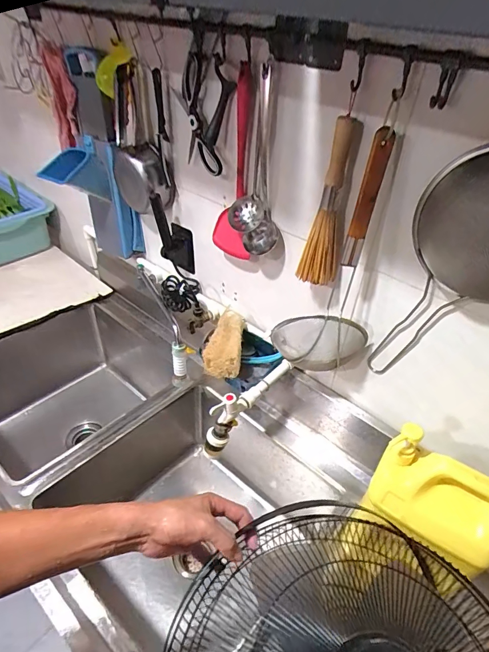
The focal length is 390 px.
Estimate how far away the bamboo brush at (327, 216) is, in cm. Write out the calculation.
Opposite edges: (356, 120), (311, 285)
True size across the line of sight ≈ 27.2 cm
Size in pixels = √((356 - 311)² + (285 - 120)²) = 171 px
Depth = focal length · true size / size in pixels = 390 · 27.2 / 171 = 62.0 cm
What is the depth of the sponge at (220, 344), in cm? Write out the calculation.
Opposite edges: (227, 309), (219, 379)
True size across the line of sight ≈ 16.0 cm
Size in pixels = √((227 - 219)² + (379 - 309)²) = 70 px
Depth = focal length · true size / size in pixels = 390 · 16.0 / 70 = 89.1 cm
